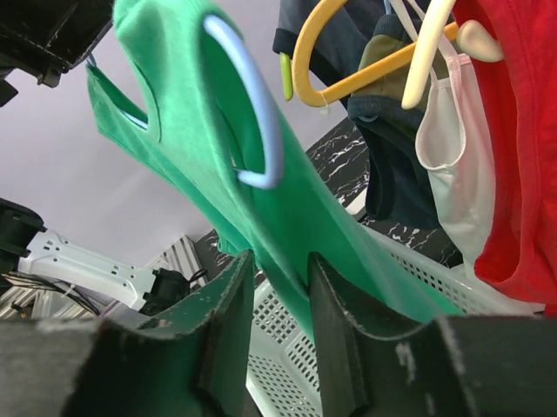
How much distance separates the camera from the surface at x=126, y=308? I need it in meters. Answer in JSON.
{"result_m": 0.846}
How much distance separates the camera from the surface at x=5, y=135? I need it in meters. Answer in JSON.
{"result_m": 0.675}
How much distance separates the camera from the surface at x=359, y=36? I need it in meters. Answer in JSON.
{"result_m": 0.269}
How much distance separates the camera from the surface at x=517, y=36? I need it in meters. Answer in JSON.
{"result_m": 0.144}
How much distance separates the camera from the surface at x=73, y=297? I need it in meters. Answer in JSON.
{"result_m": 0.843}
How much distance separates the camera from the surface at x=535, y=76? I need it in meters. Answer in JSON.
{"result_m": 0.157}
